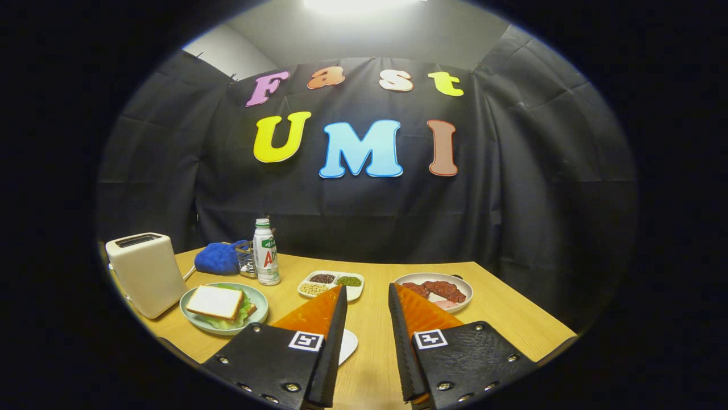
> Find the depth of the wooden table at (500, 307). Measure in mm. Roughly is fine. Just the number.
291
> Find the depth of the white tray at (463, 300). Measure in mm. Roughly is fine. Just the number.
338
> Find the depth of the small white disc at (347, 345). Measure in mm. Roughly is fine. Just the number.
225
> Find the depth of the leafy greens at (242, 314). Measure in mm. Roughly is fine. Just the number.
226
> Find the depth of the divided dish at (358, 292). Measure in mm. Roughly is fine. Just the number.
408
